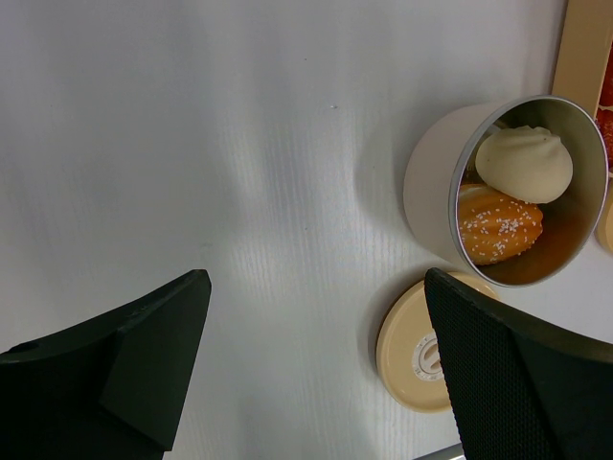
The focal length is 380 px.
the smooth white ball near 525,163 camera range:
0.23 metres
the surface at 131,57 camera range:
0.20 metres
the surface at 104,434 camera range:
0.08 metres
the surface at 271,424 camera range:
0.28 metres
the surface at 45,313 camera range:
0.22 metres
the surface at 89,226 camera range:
0.21 metres
